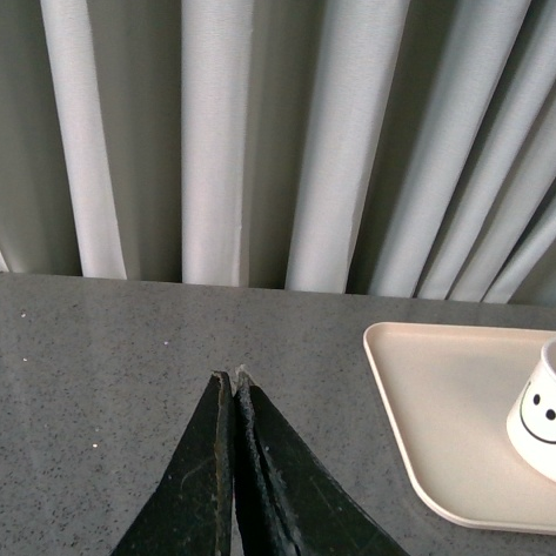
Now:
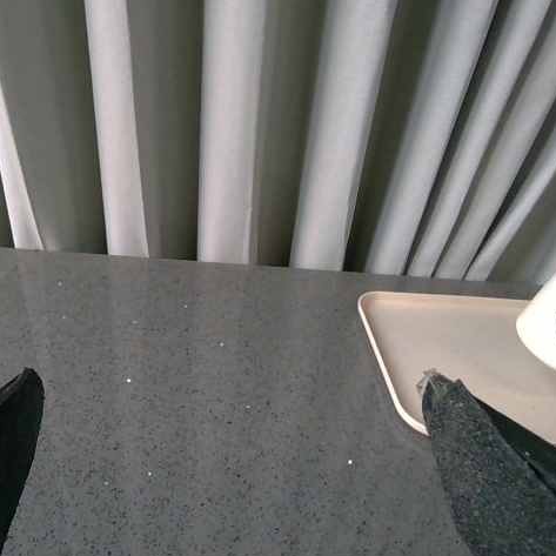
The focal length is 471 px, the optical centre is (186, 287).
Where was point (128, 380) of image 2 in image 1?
[94, 445]
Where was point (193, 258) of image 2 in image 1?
[177, 279]
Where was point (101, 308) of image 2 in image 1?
[69, 347]
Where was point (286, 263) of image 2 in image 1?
[281, 285]
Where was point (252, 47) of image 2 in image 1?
[238, 41]
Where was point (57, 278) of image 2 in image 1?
[21, 307]
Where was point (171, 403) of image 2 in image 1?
[143, 478]
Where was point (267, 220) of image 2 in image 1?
[259, 237]
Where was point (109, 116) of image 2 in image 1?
[74, 124]
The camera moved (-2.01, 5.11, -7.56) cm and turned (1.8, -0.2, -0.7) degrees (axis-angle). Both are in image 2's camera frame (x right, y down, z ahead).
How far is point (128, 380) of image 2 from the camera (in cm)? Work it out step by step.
Match in image 1: (94, 445)
Lens distortion: small
Without the rotation = (94, 445) rotated by (-1.8, 0.2, 0.7) degrees = (93, 460)
Parallax in y = 460 - 380 = 80 px
Pixels from centre = 460 - 287 = 173 px
Depth = (focal length * move down - pixels from centre * move ahead) / parallax = (471 * 5.11 - 173 * (-7.56)) / 80 = (2406.81 - (-1307.88)) / 80 = 3714.69 / 80 = 46.4 cm
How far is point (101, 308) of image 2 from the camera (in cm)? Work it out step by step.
Match in image 1: (69, 347)
Lens distortion: small
Without the rotation = (69, 347) rotated by (-1.8, 0.2, 0.7) degrees = (69, 361)
Parallax in y = 361 - 308 = 53 px
Pixels from centre = 361 - 287 = 74 px
Depth = (focal length * move down - pixels from centre * move ahead) / parallax = (471 * 5.11 - 74 * (-7.56)) / 53 = (2406.81 - (-559.44)) / 53 = 2966.25 / 53 = 56.0 cm
